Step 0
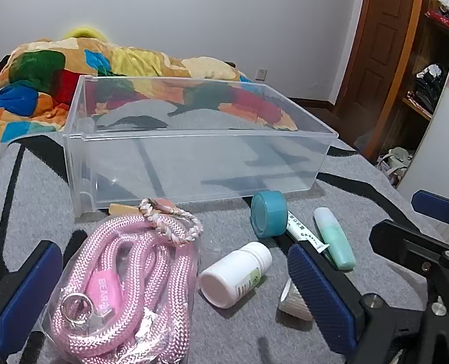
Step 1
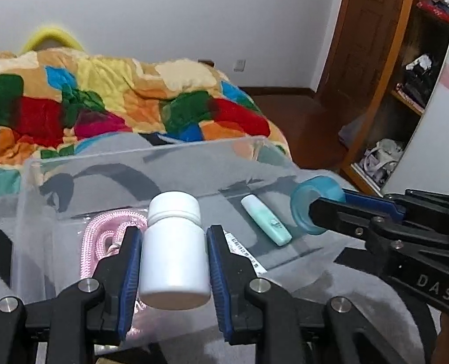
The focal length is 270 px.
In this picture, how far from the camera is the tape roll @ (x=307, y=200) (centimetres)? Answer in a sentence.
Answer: From the lens, the tape roll @ (x=307, y=200) is about 17.1 cm away.
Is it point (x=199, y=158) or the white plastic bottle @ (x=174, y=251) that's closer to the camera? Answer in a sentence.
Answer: Between point (x=199, y=158) and the white plastic bottle @ (x=174, y=251), the lens is nearest to the white plastic bottle @ (x=174, y=251).
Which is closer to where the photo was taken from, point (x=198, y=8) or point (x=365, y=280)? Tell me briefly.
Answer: Depth-wise, of point (x=198, y=8) and point (x=365, y=280), the nearer is point (x=365, y=280).
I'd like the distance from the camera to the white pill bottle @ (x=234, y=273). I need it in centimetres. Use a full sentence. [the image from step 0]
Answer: The distance from the camera to the white pill bottle @ (x=234, y=273) comes out to 15.8 cm.
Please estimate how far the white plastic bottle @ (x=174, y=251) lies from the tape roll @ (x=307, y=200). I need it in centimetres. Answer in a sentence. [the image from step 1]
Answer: In the real scene, the white plastic bottle @ (x=174, y=251) and the tape roll @ (x=307, y=200) are separated by 10.2 cm, point to point.
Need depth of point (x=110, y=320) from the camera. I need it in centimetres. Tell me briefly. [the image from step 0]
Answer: Point (x=110, y=320) appears at a camera distance of 12.1 cm.
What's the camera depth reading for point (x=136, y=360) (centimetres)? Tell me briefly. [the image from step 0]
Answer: From the lens, point (x=136, y=360) is about 10.4 cm away.
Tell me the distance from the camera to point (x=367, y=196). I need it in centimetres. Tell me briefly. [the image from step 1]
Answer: The depth of point (x=367, y=196) is 16.4 cm.
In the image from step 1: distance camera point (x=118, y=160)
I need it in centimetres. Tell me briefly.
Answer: The z-distance from the camera to point (x=118, y=160) is 23.2 cm.
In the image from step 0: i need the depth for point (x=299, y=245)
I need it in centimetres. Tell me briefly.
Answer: Point (x=299, y=245) is at a depth of 10.6 cm.
